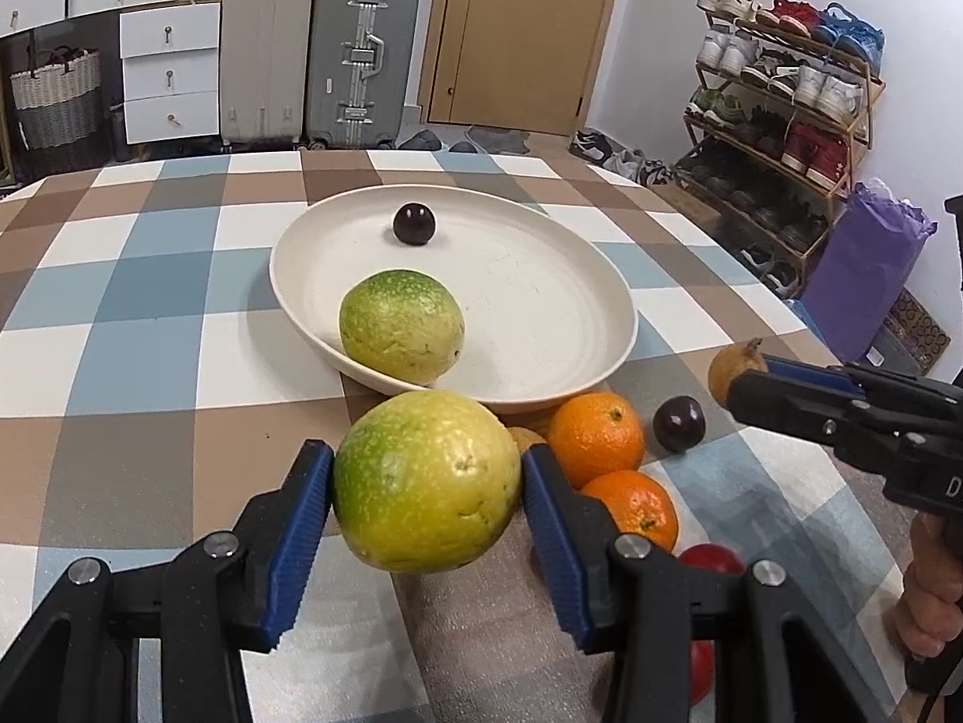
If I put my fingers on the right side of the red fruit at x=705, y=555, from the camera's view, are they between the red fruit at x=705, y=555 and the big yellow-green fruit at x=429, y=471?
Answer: no
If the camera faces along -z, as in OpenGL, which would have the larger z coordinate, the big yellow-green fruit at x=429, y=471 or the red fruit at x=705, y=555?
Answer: the big yellow-green fruit
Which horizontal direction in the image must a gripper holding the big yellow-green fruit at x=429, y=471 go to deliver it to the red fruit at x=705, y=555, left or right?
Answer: right
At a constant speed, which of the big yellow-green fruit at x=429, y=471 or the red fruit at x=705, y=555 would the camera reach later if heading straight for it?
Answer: the red fruit
